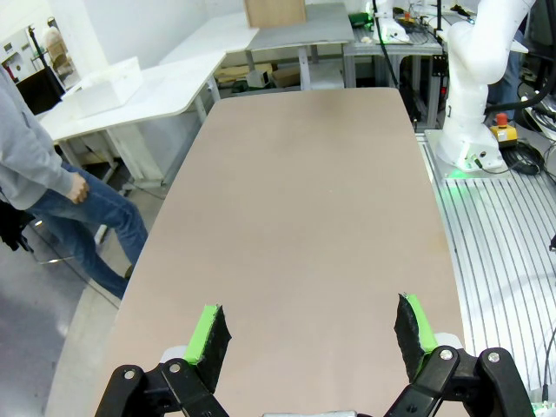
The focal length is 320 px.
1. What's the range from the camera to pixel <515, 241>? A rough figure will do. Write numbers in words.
sixty-three centimetres
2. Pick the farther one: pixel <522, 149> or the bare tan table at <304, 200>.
pixel <522, 149>
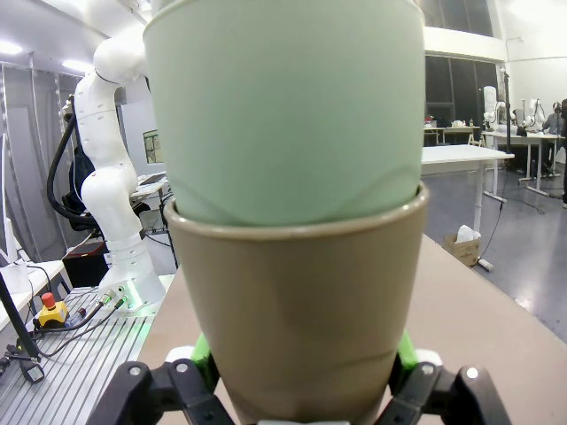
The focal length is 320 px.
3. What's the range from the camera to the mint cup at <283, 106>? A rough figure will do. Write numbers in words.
five centimetres
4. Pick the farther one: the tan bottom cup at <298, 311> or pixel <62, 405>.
pixel <62, 405>
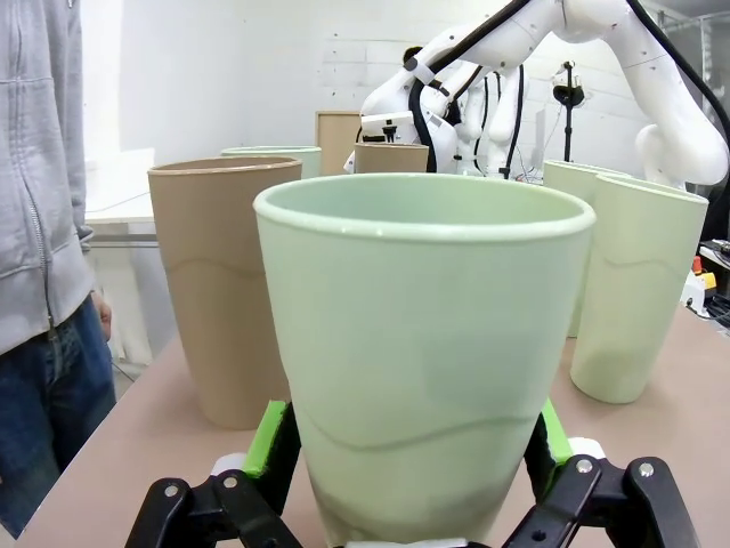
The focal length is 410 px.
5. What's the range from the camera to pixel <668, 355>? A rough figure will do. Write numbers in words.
thirty-two centimetres
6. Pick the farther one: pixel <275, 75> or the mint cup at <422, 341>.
pixel <275, 75>
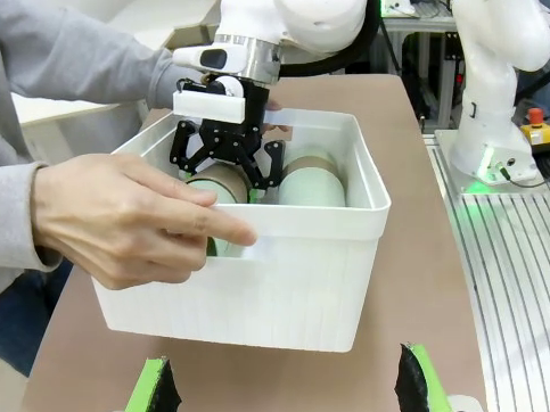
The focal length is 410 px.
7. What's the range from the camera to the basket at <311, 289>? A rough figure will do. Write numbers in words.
thirty-four centimetres
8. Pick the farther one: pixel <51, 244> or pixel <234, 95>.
pixel <234, 95>
